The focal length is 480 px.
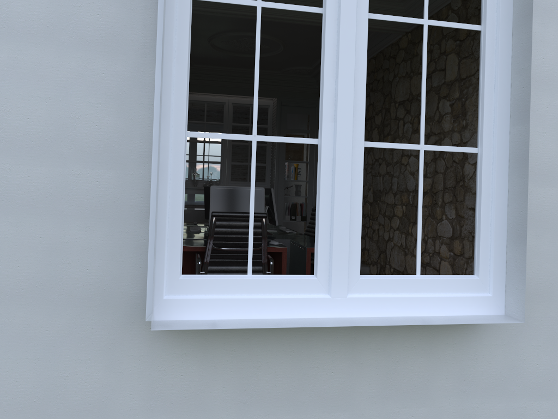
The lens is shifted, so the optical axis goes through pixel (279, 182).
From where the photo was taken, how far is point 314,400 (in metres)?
2.09

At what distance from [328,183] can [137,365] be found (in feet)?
3.53

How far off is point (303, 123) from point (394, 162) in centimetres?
416

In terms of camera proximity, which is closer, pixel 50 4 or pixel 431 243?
pixel 50 4

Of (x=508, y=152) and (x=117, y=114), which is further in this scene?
(x=508, y=152)

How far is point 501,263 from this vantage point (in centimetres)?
212

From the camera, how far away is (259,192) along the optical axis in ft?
14.2

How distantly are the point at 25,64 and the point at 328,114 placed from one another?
1212 millimetres

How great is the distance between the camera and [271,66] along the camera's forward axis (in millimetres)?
7036

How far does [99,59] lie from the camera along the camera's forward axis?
6.35ft

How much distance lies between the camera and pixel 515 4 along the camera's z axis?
2129 mm

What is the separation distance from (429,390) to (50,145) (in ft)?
6.38

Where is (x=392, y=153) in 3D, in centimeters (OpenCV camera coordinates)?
(116, -30, 497)

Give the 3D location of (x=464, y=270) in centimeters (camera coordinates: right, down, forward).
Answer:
(139, 66, 363)

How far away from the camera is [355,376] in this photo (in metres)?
2.13

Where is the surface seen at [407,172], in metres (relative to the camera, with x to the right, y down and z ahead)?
(1.23, -0.09, 4.59)

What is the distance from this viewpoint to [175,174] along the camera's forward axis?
1.87 meters

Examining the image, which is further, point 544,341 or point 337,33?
point 544,341

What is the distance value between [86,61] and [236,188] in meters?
2.44

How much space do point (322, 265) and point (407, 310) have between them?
417 mm

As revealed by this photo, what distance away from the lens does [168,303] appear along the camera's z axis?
72.7 inches

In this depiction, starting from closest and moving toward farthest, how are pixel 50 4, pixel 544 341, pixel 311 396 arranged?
pixel 50 4, pixel 311 396, pixel 544 341

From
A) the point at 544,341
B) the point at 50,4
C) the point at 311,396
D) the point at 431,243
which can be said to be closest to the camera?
the point at 50,4
